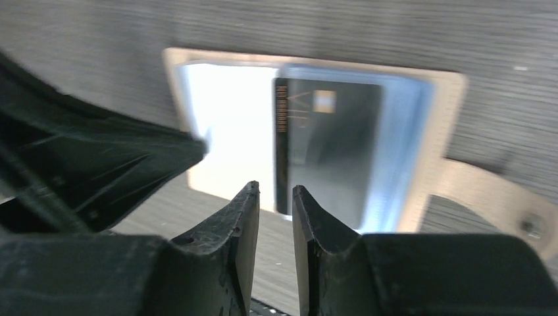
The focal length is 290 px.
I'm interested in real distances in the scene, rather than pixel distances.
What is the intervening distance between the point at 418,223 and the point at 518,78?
0.083 m

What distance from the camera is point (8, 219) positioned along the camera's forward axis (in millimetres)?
123

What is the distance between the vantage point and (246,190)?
0.131m

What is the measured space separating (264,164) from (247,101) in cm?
4.2

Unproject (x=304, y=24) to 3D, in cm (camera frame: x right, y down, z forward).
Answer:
(1.2, -6.6, 13.9)

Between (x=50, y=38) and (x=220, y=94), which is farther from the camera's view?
(x=50, y=38)

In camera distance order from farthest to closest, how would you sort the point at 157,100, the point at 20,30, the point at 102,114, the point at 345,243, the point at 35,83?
the point at 20,30
the point at 157,100
the point at 102,114
the point at 35,83
the point at 345,243

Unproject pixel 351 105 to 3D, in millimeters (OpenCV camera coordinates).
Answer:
(36, -28, 147)

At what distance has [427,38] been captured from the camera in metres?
0.122

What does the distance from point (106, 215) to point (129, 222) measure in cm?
14.9

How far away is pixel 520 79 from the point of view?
4.56 inches

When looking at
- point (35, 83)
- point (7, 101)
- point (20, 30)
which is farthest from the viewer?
point (20, 30)

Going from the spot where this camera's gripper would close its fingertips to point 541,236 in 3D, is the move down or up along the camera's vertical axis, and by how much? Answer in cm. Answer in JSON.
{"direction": "down", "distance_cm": 1.9}

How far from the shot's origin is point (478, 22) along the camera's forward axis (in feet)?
0.370

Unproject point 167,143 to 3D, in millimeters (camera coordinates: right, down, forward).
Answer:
(-67, -9, 167)

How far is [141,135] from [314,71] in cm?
9.9

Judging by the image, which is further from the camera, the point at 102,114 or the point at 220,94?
the point at 220,94

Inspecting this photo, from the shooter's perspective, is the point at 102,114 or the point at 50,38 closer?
the point at 102,114

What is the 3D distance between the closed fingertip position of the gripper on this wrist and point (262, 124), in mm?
45

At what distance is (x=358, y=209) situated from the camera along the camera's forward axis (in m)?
0.171

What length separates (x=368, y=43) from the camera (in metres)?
0.132

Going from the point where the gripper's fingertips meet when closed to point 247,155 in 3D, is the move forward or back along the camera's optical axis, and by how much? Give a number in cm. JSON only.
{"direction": "forward", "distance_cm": 3.8}

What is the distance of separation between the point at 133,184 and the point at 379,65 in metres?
0.148

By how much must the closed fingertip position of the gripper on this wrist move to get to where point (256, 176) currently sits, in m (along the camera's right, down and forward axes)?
(-0.013, -0.005, 0.043)

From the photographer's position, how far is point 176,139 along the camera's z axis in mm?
173

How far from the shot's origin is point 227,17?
153 mm
